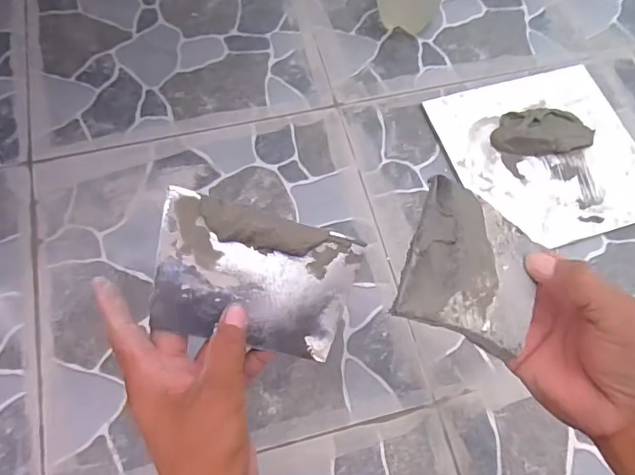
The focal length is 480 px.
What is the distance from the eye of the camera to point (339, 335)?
1.712ft

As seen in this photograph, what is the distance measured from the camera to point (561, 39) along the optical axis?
68.7 centimetres

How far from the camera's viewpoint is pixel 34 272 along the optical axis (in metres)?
0.54

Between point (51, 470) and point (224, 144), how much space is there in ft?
1.31

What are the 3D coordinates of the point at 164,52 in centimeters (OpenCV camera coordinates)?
(-21.1, -25.5, 66.8)

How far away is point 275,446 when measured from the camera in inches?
18.72

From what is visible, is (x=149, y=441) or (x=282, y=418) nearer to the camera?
(x=149, y=441)

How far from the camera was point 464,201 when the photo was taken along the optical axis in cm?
28.5

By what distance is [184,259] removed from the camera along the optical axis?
315 mm

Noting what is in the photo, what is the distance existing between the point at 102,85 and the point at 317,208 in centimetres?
33.8

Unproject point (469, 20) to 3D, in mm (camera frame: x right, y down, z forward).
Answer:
(220, -315, 697)

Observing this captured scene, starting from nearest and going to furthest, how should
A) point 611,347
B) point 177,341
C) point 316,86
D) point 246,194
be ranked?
point 611,347 → point 177,341 → point 246,194 → point 316,86

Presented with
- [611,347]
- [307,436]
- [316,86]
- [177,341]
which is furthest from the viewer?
[316,86]

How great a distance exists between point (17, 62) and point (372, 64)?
483mm

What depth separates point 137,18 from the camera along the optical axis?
0.69m

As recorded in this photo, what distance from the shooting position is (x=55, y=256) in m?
0.55

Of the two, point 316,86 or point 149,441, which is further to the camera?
point 316,86

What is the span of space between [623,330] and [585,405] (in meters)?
0.05

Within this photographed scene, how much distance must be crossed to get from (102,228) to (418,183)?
1.261ft

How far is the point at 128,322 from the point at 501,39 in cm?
63.8

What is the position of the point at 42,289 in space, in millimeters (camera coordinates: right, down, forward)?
(-304, 57, 537)

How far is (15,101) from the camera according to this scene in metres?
0.64

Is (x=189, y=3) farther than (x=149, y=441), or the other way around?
(x=189, y=3)
